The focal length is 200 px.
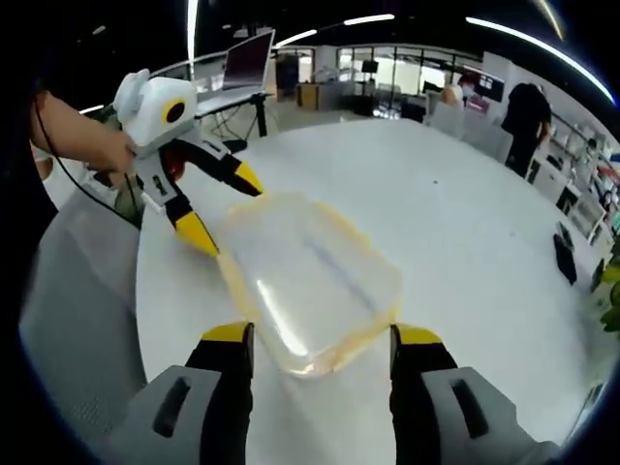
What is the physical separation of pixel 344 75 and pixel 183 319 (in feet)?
19.146

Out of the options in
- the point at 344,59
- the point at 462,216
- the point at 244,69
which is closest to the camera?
the point at 462,216

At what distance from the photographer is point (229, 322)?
0.614 ft

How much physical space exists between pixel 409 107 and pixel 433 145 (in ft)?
13.473

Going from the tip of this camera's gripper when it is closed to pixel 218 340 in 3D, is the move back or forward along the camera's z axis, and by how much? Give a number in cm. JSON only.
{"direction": "back", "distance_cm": 4.8}

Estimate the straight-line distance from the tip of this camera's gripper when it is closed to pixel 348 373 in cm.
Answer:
7.4

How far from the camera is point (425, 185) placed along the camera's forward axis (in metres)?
0.376

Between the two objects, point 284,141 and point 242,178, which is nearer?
point 242,178

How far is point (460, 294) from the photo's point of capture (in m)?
0.200

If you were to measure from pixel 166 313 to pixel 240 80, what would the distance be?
79.8 centimetres

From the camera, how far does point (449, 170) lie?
1.471ft

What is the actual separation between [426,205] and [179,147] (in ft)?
1.246

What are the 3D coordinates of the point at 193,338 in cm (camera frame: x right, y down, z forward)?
(-13.3, 11.0, 16.9)

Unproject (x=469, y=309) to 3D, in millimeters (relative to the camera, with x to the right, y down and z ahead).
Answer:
(181, 88, 185)

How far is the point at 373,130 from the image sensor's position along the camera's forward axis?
25.93 inches

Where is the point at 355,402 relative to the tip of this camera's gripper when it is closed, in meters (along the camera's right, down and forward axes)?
(0.021, 0.089, 0.004)

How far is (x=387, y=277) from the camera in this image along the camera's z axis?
0.726ft

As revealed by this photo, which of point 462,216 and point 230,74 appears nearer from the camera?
point 462,216

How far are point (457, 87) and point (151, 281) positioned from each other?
256.3 cm

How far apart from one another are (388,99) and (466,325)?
218.97 inches

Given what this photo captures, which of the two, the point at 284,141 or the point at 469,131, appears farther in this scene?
the point at 469,131

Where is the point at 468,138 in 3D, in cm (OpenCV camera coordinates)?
(74.1, -48.2, 72.6)

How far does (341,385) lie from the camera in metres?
0.144

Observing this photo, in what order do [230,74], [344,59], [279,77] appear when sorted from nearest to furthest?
[230,74]
[344,59]
[279,77]

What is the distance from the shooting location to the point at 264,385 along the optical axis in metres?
0.143

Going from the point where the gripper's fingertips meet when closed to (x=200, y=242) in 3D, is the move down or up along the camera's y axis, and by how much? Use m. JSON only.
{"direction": "up", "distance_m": 0.049}

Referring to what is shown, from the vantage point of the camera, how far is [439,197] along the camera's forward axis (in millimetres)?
347
